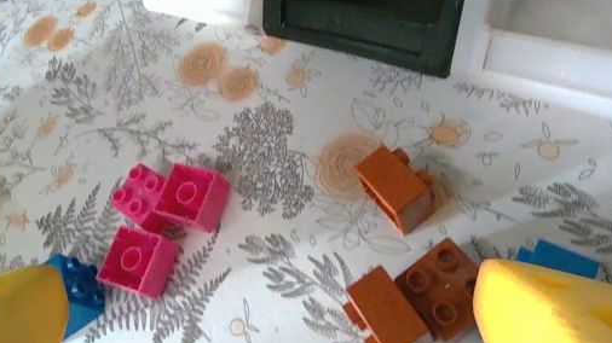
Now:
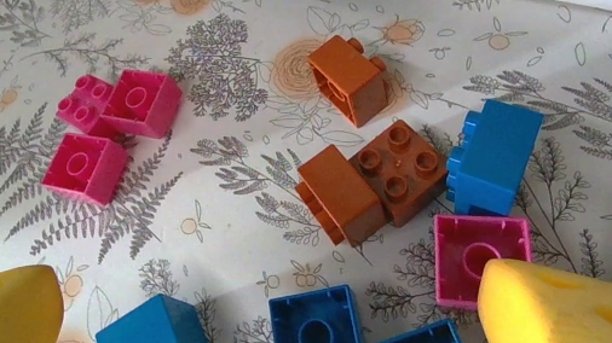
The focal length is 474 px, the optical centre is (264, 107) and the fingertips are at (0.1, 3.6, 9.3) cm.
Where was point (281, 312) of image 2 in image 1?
out of view
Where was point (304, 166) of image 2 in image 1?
[352, 287]
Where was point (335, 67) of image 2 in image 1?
[382, 182]
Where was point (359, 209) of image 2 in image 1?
[408, 339]
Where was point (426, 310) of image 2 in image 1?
out of view
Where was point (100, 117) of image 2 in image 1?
[153, 212]
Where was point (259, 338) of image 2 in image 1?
out of view
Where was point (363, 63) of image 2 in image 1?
[410, 179]
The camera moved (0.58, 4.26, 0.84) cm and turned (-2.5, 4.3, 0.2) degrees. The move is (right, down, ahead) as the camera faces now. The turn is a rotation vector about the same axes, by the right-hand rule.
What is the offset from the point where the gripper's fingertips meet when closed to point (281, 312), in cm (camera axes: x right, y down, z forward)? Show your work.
Same point in image 1: out of view, so can't triangulate
Depth ≈ 18.2 cm
Right of the camera = (x - centre x) × depth / focal length = (281 - 264) × 18.2 / 474 = 0.7 cm
Down from the camera = (y - centre y) × depth / focal length = (312 - 107) × 18.2 / 474 = 7.9 cm
From the fingertips = (right, down, depth) - fingertips = (0.7, 7.9, 18.2) - (0.1, 3.6, 9.3) = (0.6, 4.3, 8.9) cm
Between the fingers? no
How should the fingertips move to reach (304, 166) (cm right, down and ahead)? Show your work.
Same point in image 1: (352, 287)
Lens distortion: small
With the camera's turn undone = (352, 287) rotated by (2.5, -4.3, -0.2) degrees = (315, 262)
Shift in y = 262 - 166 = 96 px
Pixels from centre = 262 - 107 = 155 px
Depth = (focal length × move down - pixels from centre × move ahead) / shift = (474 × 4.26 - 155 × 0.84) / 96 = (2019.24 - 130.2) / 96 = 1889.04 / 96 = 19.7 cm
Right of the camera = (x - centre x) × depth / focal length = (304 - 264) × 19.7 / 474 = 1.7 cm
Down from the camera = (y - centre y) × depth / focal length = (166 - 107) × 19.7 / 474 = 2.5 cm
From the fingertips = (right, down, depth) - fingertips = (1.7, 2.5, 19.7) - (0.1, 3.6, 9.3) = (1.6, -1.1, 10.4) cm
Between the fingers? no
